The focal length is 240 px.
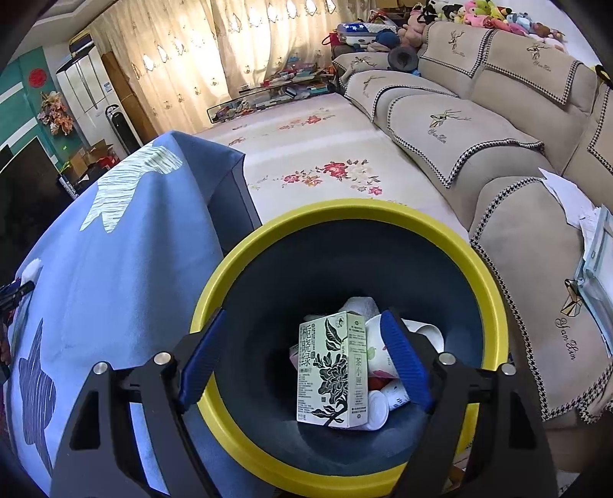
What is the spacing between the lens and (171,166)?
10.21 inches

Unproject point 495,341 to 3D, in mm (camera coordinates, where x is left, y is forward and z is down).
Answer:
(-123, 106, 59)

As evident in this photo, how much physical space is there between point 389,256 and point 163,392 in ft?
0.679

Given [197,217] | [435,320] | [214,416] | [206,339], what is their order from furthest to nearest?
1. [197,217]
2. [435,320]
3. [214,416]
4. [206,339]

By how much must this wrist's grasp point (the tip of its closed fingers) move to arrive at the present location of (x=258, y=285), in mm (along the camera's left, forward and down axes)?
(43, 83, -5)

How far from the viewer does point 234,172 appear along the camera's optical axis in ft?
1.334

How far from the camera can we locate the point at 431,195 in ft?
2.616

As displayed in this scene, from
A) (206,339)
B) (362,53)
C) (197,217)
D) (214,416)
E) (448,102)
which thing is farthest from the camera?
(362,53)

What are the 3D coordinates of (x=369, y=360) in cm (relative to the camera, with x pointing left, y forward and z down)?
(-6.3, 20.4, 10.6)

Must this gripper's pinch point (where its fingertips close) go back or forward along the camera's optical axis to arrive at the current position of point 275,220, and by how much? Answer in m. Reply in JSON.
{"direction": "forward", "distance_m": 0.075}

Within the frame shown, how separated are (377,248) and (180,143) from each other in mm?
304

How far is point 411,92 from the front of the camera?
0.896 meters

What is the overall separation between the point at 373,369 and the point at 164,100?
288.7 centimetres

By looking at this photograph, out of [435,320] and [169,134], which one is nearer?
[435,320]

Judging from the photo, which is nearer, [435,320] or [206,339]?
[206,339]

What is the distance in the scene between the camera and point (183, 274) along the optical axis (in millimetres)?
197

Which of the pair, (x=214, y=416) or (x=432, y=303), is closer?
(x=214, y=416)

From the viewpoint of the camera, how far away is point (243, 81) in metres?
1.978

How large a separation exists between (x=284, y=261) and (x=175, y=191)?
0.519ft

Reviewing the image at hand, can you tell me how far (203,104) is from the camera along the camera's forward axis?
203.4 centimetres

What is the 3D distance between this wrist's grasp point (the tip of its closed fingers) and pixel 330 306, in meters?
0.153

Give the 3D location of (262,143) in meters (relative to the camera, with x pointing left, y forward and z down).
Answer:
(0.264, 1.367, -0.680)

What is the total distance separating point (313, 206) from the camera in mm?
204

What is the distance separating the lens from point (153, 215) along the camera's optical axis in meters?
0.196

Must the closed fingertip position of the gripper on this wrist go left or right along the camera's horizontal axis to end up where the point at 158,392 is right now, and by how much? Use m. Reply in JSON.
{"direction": "left", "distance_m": 0.044}

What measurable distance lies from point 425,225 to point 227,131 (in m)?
1.986

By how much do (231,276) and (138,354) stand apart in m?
0.099
